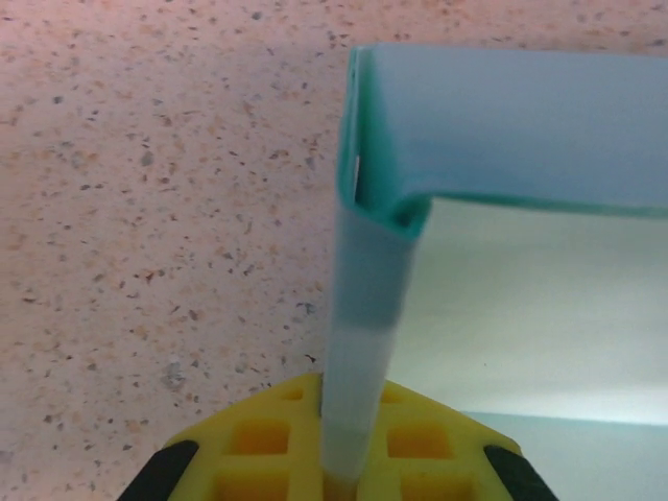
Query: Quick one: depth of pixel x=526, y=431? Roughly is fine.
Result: 12 cm.
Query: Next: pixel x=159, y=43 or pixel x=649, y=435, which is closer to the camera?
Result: Pixel x=649, y=435.
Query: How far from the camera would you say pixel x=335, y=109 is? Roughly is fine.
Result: 14 cm.
